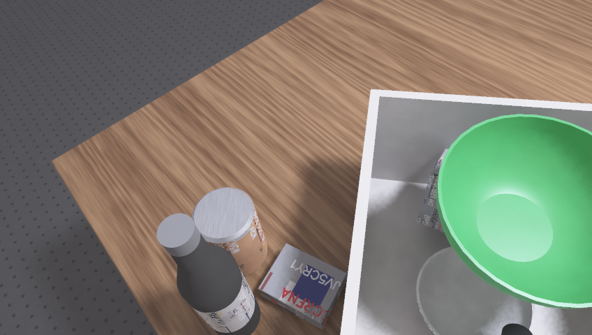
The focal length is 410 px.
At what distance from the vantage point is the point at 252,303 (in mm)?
457

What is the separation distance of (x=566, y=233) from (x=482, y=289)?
125 mm

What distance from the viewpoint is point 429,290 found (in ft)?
1.606

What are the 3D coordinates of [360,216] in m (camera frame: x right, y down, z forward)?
(0.060, 0.045, 0.380)

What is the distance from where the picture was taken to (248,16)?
2113mm

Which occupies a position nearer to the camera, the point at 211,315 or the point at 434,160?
the point at 211,315

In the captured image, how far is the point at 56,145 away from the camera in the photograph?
5.545 ft

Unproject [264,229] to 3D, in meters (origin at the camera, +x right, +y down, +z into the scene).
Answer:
(-0.045, 0.087, 0.573)

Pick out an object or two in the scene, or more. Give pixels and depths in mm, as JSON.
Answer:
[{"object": "can", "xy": [232, 226], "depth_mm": 455}, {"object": "bottle", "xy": [209, 278], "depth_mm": 361}, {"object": "bowl", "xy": [465, 299], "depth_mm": 485}]

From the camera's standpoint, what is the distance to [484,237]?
414 mm

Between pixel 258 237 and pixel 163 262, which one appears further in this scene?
pixel 163 262

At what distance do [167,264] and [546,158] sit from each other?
1.563 feet

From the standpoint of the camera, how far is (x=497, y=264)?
39.7cm

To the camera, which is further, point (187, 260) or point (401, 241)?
point (401, 241)

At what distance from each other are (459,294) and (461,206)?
13.1cm

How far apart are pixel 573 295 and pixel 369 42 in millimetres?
573

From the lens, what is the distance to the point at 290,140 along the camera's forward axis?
0.664m

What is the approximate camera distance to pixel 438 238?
21.20 inches
